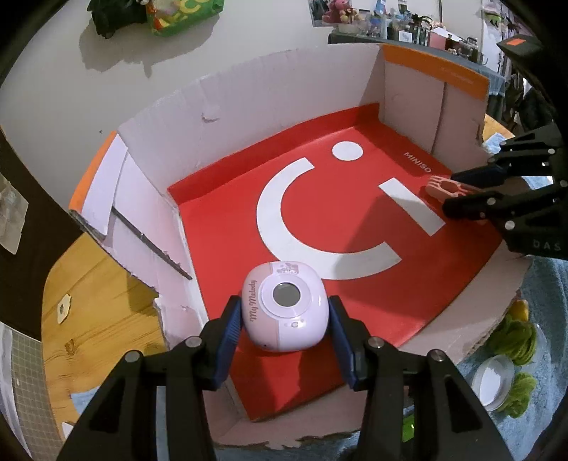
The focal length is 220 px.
What's the distance to pixel (205, 133) from the camera position?
1) 16.3 cm
2) 34.3 cm
=> 1) 16.3 cm
What's the distance to pixel (377, 383) from the camera position?
1) 9.3 cm
2) 29.1 cm
3) 16.4 cm
4) 5.2 cm
=> 4) 5.2 cm
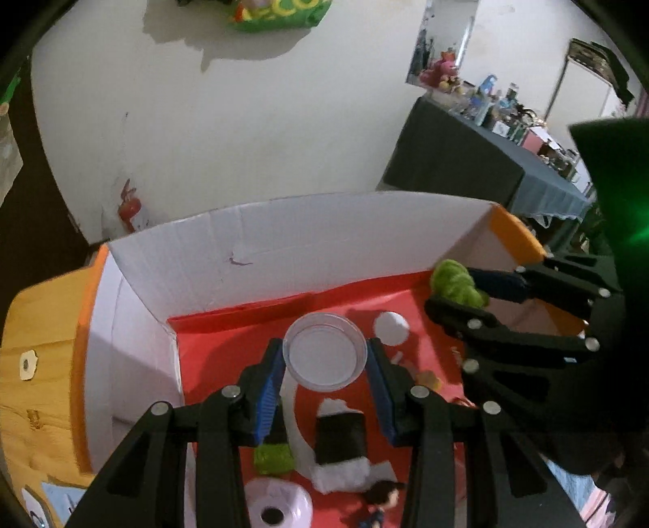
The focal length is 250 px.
What's the distance to pixel (348, 180) from the camera position?
1) 64.6 cm
2) 250.6 cm
3) 127.2 cm
=> 3) 127.2 cm
What's the distance to pixel (203, 222) from the camera position?
1) 19.3 cm
2) 11.5 cm
3) 32.4 cm
4) 6.8 cm
=> 2) 11.5 cm
